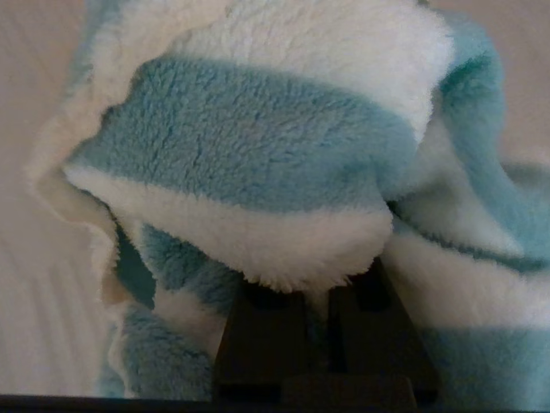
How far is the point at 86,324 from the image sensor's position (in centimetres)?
14.9

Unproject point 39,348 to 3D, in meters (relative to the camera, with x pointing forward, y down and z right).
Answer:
(0.145, 0.056, -0.093)

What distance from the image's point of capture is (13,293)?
5.87 inches

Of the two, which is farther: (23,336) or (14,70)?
(14,70)

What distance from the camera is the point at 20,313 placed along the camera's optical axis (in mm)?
147

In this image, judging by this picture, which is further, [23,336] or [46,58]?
[46,58]

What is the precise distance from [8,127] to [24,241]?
5.5 cm

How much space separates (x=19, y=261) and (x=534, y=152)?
0.245 meters

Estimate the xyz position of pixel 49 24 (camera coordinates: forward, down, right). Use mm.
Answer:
(185, -90, -112)

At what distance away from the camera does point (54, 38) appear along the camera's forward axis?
18.3 cm

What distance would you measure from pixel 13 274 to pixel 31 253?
0.010m

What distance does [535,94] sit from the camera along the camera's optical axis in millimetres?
197

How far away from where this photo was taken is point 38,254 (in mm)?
154

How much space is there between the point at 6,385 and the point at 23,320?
24 millimetres

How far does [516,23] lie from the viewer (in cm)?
20.8

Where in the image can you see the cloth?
(247, 155)

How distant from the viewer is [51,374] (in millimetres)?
142
